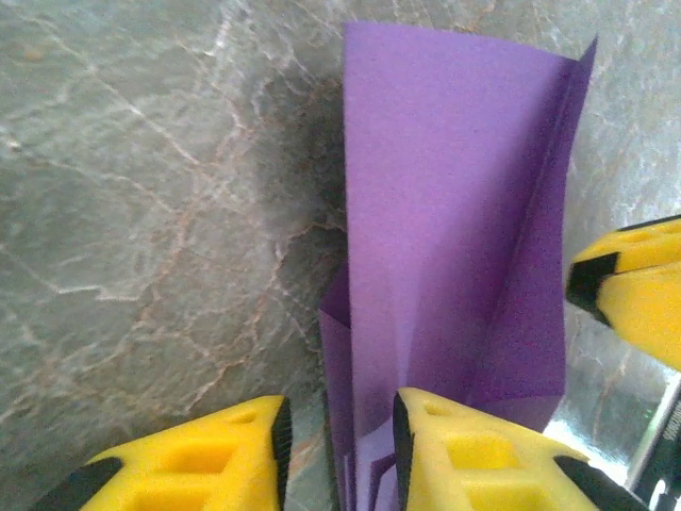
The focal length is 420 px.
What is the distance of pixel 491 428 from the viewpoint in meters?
0.071

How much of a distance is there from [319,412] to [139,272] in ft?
0.182

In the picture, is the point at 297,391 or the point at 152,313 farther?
the point at 297,391

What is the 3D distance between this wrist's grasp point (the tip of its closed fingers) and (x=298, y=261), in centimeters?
3.5

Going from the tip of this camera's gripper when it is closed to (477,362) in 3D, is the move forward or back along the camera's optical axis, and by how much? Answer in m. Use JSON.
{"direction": "forward", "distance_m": 0.041}

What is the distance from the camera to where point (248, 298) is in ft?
0.290

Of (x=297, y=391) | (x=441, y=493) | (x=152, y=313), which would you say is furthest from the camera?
(x=297, y=391)

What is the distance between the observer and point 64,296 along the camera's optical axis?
0.067 meters

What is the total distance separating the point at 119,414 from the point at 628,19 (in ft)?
0.898

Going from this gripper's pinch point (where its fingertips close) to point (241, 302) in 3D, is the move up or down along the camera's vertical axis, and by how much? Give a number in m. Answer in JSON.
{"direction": "up", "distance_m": 0.025}

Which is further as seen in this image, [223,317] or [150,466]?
[223,317]

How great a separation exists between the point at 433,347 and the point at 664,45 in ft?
0.853

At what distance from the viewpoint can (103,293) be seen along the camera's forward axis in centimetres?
7.1

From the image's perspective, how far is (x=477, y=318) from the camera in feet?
0.424

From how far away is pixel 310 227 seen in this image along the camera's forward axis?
9.7 centimetres

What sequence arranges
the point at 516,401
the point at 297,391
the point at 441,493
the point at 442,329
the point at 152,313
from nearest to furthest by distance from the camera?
the point at 441,493, the point at 152,313, the point at 297,391, the point at 442,329, the point at 516,401

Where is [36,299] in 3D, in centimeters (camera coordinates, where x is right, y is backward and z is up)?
(-4.7, -6.5, -0.7)

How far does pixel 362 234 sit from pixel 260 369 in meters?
0.037

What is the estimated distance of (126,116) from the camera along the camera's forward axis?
0.071 m

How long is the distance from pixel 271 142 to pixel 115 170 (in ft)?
0.103

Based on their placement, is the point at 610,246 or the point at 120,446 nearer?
the point at 120,446

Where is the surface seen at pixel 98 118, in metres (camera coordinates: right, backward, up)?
(-0.039, -0.068, 0.023)

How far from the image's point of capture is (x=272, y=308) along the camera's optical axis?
9.2 cm

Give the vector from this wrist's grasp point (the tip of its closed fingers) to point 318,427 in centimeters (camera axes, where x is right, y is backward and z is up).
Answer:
(-0.5, -1.0, -0.8)

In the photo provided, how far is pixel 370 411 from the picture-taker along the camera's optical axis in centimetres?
10.4

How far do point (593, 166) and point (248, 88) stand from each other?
179mm

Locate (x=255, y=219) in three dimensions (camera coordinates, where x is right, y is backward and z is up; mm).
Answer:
(-17, -88, 8)
